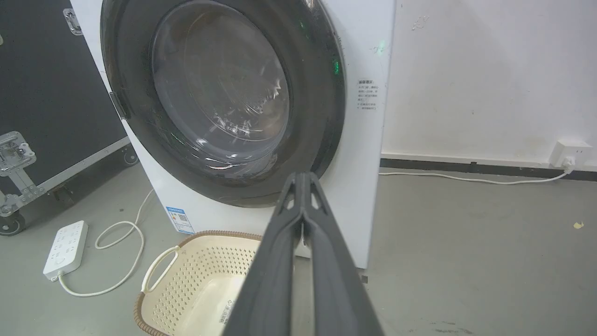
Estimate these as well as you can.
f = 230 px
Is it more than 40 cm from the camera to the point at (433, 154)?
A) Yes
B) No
A
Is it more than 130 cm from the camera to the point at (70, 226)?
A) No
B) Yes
A
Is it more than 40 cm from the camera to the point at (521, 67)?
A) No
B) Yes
B
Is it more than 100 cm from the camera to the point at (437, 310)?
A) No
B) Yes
A
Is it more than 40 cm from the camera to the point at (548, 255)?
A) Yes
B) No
A
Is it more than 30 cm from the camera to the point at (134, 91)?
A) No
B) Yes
B
